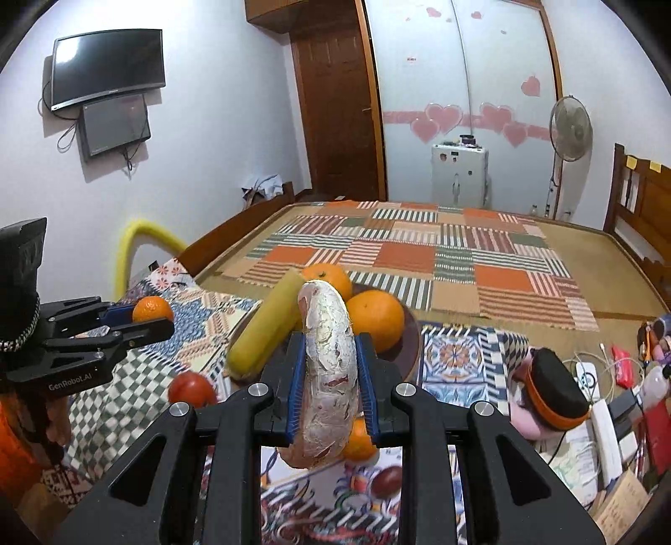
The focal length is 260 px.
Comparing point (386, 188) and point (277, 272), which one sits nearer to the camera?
point (277, 272)

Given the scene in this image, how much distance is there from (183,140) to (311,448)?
177.3cm

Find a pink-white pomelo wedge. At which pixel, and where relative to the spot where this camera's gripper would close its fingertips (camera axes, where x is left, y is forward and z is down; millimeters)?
(329,373), offset (0, -28, 2)

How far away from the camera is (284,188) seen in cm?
137.4

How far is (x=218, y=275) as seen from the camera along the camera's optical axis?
0.839 metres

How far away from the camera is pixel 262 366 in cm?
21.7

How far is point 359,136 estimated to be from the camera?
235.4 centimetres

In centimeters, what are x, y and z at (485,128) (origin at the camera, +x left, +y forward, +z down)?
(-117.1, 141.6, -111.3)

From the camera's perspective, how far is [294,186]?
8.833 feet

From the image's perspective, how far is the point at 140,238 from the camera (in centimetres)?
113.4

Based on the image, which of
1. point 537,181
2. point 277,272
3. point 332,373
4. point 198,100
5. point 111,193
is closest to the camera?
point 332,373

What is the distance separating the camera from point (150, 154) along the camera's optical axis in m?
1.090

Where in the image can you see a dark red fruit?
(386, 482)

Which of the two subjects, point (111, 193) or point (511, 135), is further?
point (511, 135)

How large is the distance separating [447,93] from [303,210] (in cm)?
142.8

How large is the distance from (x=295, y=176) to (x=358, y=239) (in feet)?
6.797

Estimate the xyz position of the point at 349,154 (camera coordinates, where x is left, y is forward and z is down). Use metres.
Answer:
(-0.230, 2.502, -1.294)

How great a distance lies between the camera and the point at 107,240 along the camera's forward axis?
939mm

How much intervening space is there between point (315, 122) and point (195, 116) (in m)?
1.459
